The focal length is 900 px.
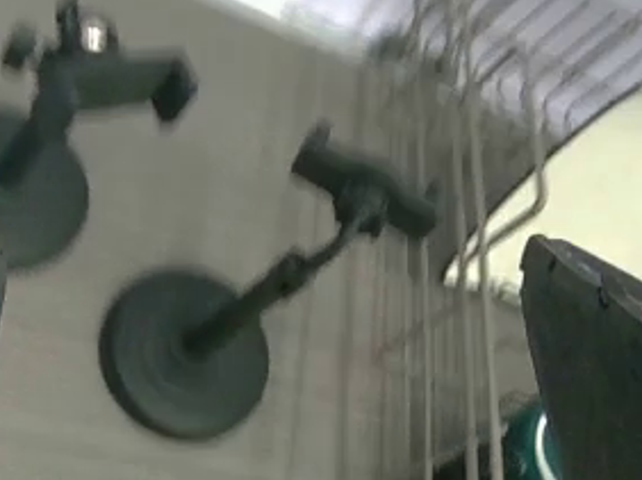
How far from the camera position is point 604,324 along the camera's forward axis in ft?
0.384

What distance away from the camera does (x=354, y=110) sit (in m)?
0.756

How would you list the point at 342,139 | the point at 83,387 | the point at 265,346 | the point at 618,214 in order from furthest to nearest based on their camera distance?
1. the point at 342,139
2. the point at 618,214
3. the point at 265,346
4. the point at 83,387

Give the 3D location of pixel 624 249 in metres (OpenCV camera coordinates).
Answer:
(0.222, 0.005, 0.668)

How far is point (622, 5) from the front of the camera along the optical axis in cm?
77.4

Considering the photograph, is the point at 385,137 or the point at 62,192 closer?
the point at 62,192

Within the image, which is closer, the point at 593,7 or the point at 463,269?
the point at 463,269

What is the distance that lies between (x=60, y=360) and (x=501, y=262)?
0.323 metres

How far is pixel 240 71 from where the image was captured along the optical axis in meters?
0.705

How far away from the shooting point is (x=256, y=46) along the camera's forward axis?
2.379 ft

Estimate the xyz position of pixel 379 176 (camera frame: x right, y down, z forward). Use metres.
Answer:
(0.028, -0.031, 0.434)

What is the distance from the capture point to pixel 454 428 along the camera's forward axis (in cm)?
66.9

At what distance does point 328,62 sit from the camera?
76.3cm

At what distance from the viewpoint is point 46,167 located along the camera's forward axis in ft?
1.830

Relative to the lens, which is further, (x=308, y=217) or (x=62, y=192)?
(x=308, y=217)

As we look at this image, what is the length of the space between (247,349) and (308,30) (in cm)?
31.4

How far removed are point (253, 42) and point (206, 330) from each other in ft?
0.943

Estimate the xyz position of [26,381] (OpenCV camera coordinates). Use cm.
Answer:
(-16.9, 8.0, 51.6)

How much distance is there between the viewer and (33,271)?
0.544 metres

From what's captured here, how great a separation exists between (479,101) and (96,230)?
0.408 meters

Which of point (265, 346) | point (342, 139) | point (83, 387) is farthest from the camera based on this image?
point (342, 139)

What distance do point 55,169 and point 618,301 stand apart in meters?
0.496

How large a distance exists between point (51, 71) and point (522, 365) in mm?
473
